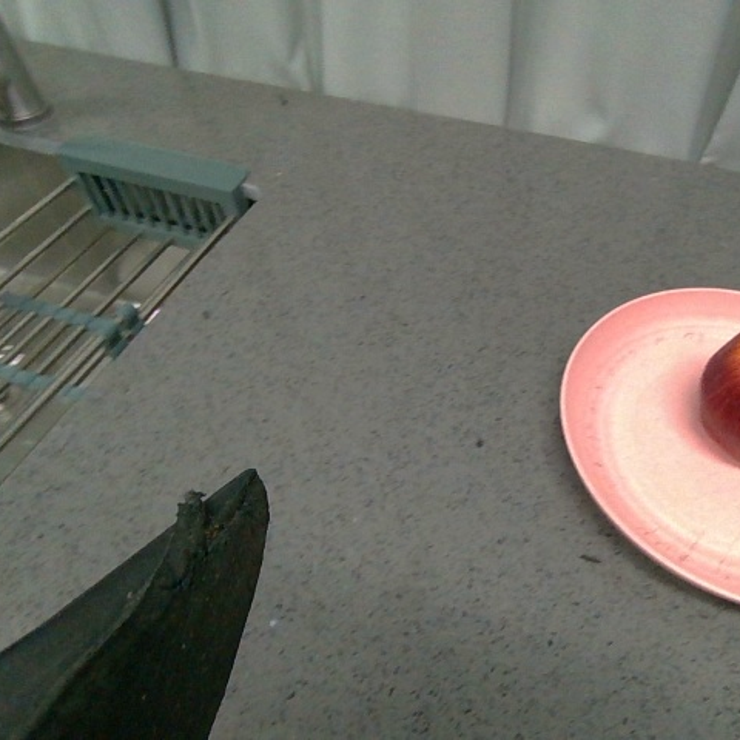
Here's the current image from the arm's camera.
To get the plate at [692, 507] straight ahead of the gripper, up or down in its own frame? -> down
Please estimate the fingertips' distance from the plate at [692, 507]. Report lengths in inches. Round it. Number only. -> 11
